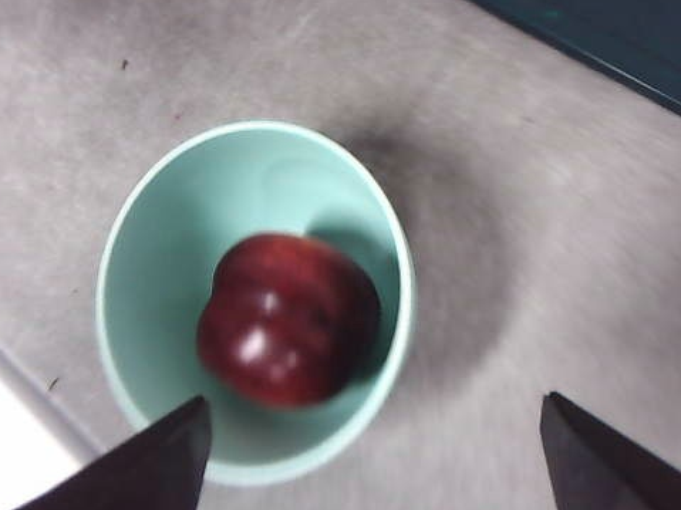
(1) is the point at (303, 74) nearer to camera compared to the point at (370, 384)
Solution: Nope
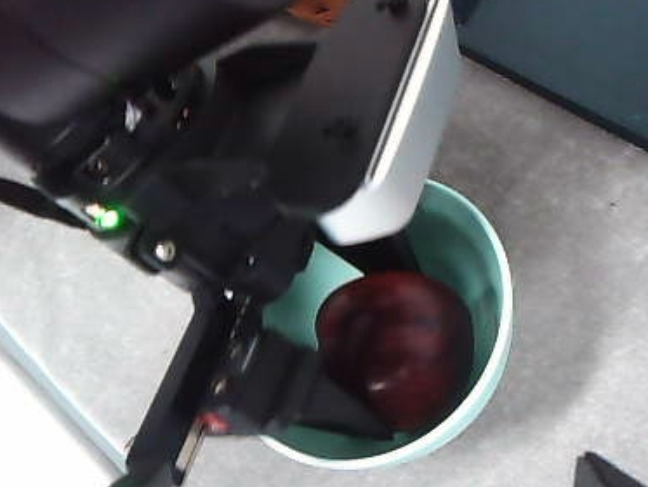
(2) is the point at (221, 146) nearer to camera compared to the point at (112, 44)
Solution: Nope
